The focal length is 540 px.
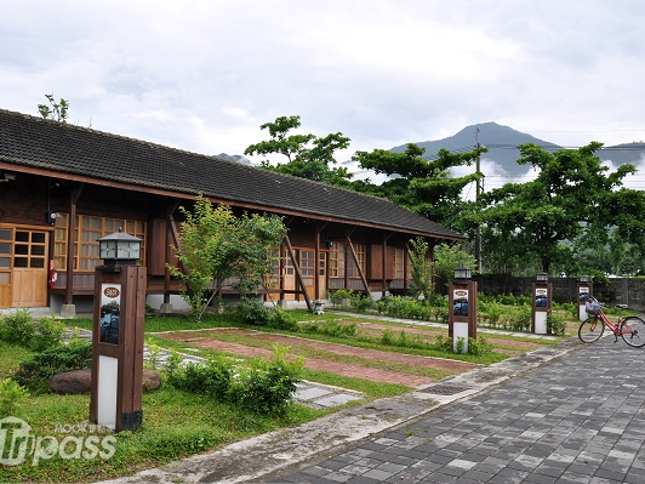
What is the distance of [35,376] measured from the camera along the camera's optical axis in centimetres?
633

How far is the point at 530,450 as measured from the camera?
4.84 meters

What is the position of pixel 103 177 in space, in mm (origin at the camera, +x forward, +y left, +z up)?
(12238, 4889, 1437)

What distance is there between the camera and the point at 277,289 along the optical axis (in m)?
17.4

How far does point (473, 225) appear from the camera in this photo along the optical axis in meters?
30.1

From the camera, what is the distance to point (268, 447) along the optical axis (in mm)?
4887

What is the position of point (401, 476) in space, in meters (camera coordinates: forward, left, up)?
(4.21, -0.62, -1.82)

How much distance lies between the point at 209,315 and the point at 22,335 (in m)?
5.68

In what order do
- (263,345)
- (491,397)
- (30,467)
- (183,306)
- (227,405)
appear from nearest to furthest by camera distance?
(30,467), (227,405), (491,397), (263,345), (183,306)

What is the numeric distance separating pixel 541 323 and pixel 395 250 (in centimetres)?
1090

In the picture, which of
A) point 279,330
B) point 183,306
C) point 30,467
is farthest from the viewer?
point 183,306

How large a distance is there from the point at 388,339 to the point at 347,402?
5167 millimetres

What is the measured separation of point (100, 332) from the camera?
5.05m

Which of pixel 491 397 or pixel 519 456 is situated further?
pixel 491 397

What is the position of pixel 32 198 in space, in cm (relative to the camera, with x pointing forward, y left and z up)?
(1258, 665, 100)

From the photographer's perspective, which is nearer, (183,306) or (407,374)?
(407,374)

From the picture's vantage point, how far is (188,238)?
13.2 metres

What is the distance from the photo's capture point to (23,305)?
12.4 m

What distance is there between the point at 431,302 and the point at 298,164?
1784 centimetres

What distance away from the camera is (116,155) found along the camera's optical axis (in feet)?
47.6

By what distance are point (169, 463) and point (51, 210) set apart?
398 inches

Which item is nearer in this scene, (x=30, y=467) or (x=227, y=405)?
(x=30, y=467)

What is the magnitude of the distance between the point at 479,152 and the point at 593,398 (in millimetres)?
28124
